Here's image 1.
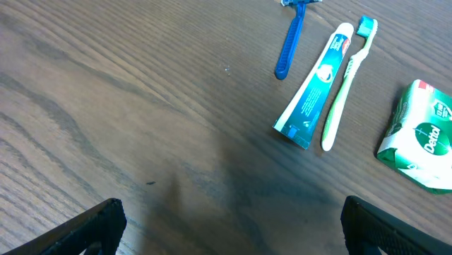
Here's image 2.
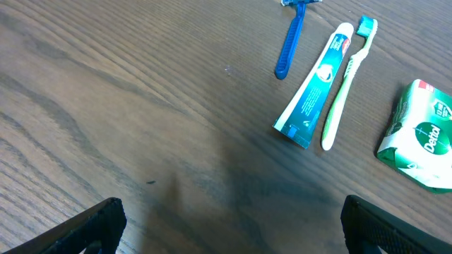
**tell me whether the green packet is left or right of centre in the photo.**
Right.

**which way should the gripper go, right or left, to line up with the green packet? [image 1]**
Right.

